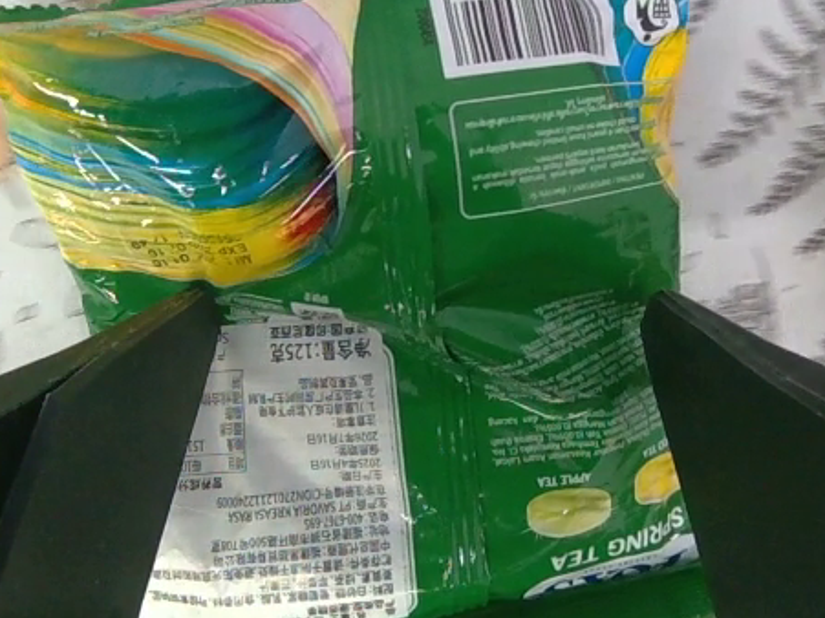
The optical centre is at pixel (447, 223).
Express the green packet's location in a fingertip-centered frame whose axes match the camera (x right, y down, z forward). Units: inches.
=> (-0.1, -1.2, -1.1)
